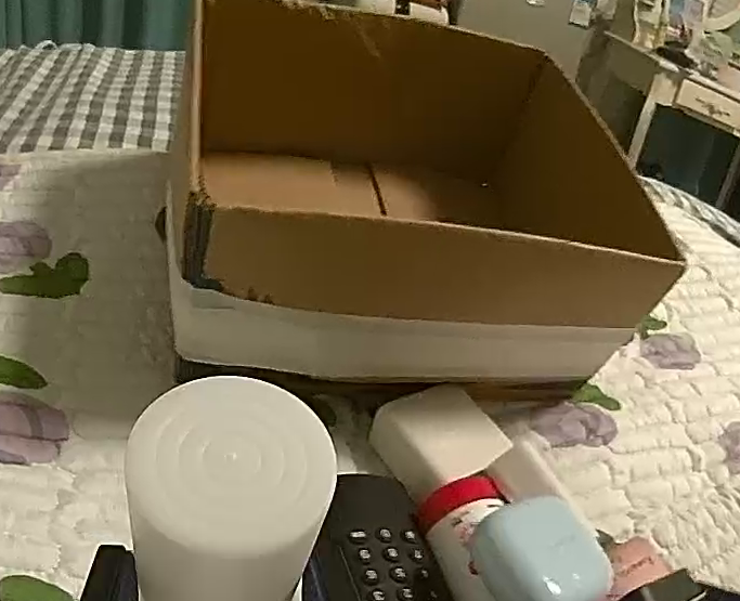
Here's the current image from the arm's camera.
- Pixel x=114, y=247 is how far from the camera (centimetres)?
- Approximately 33 centimetres.
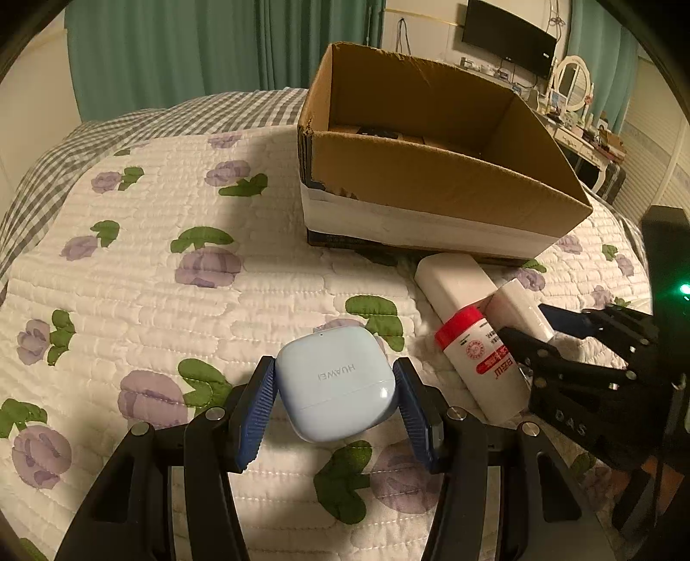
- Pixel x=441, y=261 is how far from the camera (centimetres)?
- Approximately 19 centimetres.
